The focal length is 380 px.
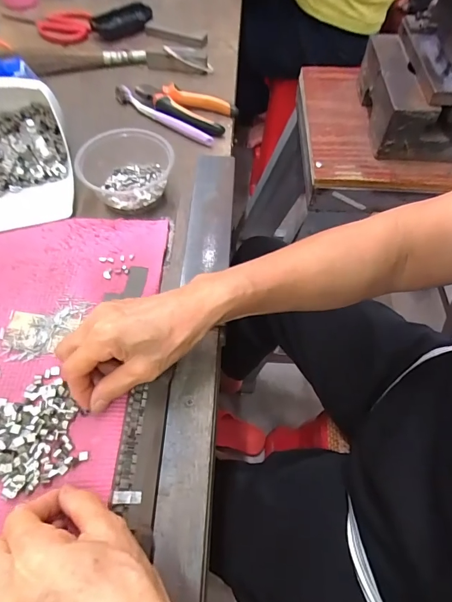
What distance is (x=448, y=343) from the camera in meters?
0.49

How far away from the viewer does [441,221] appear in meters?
0.31

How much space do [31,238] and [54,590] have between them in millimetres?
331

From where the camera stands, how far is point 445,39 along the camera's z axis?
487mm

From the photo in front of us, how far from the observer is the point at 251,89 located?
1.16 m

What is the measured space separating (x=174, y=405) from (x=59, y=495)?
0.11 metres

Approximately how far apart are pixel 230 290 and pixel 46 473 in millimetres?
199

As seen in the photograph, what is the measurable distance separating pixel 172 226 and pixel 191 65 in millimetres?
326

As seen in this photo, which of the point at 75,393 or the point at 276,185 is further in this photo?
the point at 276,185

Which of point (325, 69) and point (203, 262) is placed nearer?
point (203, 262)

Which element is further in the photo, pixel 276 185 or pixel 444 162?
pixel 276 185

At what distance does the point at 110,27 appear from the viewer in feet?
2.20

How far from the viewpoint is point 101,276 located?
393 mm

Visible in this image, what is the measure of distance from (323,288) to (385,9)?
1.04 m

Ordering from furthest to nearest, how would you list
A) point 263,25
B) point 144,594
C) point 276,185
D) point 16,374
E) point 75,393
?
point 263,25, point 276,185, point 16,374, point 75,393, point 144,594

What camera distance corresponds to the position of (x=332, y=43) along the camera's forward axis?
3.454 feet

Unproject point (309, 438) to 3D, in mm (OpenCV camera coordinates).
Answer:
(148, 241, 677)

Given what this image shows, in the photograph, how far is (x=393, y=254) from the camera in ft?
1.11

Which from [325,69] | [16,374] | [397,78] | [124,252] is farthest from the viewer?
[325,69]

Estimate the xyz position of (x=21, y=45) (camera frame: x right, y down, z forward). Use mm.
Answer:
(-350, -439, 654)

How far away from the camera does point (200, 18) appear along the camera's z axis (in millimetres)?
772

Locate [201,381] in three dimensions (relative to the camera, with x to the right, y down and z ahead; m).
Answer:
(-0.022, 0.073, 0.351)

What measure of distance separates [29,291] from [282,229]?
83.3 cm
